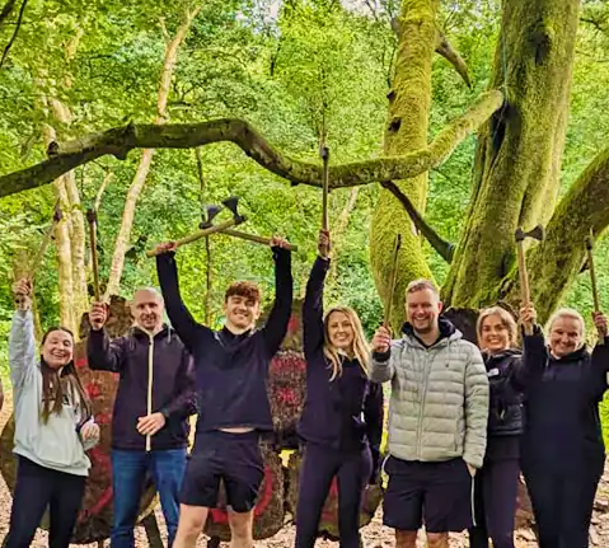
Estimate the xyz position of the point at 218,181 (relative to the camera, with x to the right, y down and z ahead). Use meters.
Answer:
(-1.77, -1.90, 19.43)

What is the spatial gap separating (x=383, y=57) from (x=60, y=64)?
9167mm

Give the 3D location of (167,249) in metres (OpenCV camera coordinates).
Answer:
(-0.71, -0.12, 4.84)

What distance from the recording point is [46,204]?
14422mm

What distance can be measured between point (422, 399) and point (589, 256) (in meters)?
1.66

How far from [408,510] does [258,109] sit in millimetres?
12609

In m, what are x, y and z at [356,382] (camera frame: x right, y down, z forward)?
(0.28, 0.57, 4.79)

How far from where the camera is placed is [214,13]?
18577 millimetres

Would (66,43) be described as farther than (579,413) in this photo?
Yes

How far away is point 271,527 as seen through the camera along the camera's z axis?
5.44m

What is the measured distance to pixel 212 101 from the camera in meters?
16.7

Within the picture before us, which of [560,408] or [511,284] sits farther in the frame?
[511,284]

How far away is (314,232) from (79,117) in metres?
8.06

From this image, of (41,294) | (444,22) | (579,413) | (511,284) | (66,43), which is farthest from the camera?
(41,294)

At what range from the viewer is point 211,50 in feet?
57.8

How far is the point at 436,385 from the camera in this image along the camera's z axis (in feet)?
15.2

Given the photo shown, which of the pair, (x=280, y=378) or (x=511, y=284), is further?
(x=511, y=284)

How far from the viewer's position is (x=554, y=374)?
15.6 ft

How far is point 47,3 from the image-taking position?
7745mm

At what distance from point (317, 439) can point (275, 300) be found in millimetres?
769

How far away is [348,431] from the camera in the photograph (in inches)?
187

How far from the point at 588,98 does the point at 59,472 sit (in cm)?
1674

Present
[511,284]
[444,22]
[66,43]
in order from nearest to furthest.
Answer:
[511,284]
[66,43]
[444,22]
